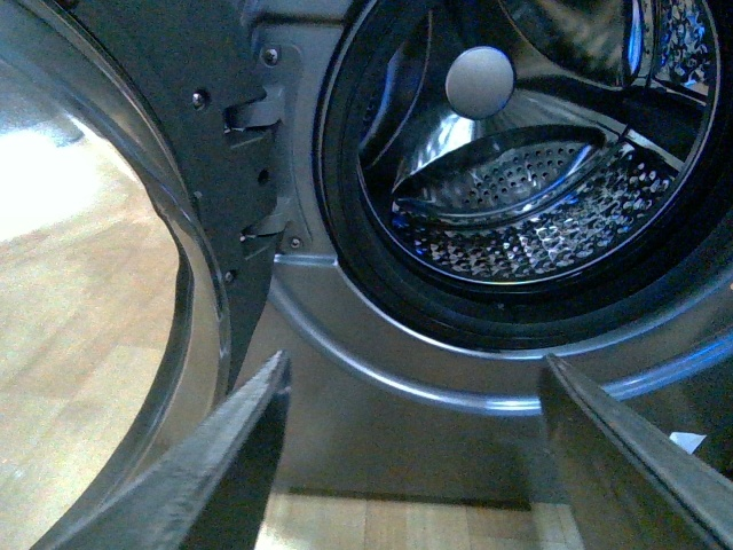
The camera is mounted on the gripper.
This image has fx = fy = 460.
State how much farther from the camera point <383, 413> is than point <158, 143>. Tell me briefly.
About 289 mm further away.
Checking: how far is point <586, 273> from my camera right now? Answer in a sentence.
I'd estimate 491 mm.
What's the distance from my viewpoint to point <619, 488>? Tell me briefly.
Approximately 73 mm.
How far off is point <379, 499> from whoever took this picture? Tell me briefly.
Around 623 mm.
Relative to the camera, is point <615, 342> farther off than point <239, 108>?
Yes
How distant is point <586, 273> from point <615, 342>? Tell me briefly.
84 mm or so.
